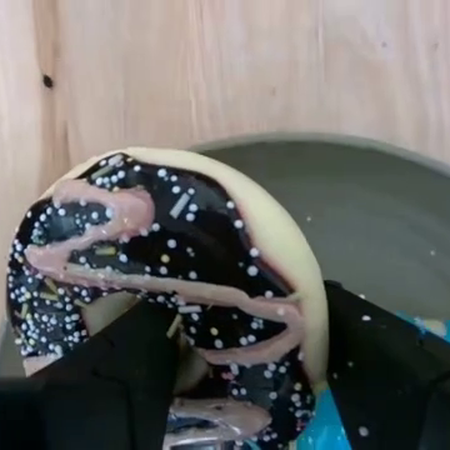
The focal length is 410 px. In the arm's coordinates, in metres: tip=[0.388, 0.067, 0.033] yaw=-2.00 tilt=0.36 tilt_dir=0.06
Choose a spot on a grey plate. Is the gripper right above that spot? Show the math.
Grey plate: pixel (424, 243)
Where the gripper would land: (247, 296)
Offset right in the picture: about 0.054 m
Offset up in the picture: about 0.014 m
Picture right, in the arm's axes = (cos(yaw), sin(yaw)) = (cos(-2.00), sin(-2.00)) = (-0.416, -0.909)
Picture up, in the arm's axes = (-sin(yaw), cos(yaw)) = (0.909, -0.416)
Move = offset right * picture right + offset up * picture up = 0.054 * (-0.416, -0.909) + 0.014 * (0.909, -0.416) = (-0.010, -0.055) m
New position = tip + move = (0.388, 0.067) + (-0.010, -0.055) = (0.378, 0.012) m
Distance to move = sqrt((-0.010)^2 + (-0.055)^2) = 0.056 m
Lined up (within 0.02 m)? 0.056 >= 0.02, so no
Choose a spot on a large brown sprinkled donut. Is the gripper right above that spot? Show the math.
Large brown sprinkled donut: pixel (154, 225)
Where the gripper would land: (247, 296)
Offset right in the picture: about -0.016 m
Offset up in the picture: about 0.020 m
Picture right, in the arm's axes = (cos(yaw), sin(yaw)) = (cos(-2.00), sin(-2.00)) = (-0.416, -0.909)
Picture up, in the arm's axes = (-sin(yaw), cos(yaw)) = (0.909, -0.416)
Move = offset right * picture right + offset up * picture up = -0.016 * (-0.416, -0.909) + 0.020 * (0.909, -0.416) = (0.025, 0.006) m
New position = tip + move = (0.388, 0.067) + (0.025, 0.006) = (0.413, 0.073) m
Distance to move = sqrt(0.025^2 + 0.006^2) = 0.026 m
Lined up (within 0.02 m)? 0.026 >= 0.02, so no
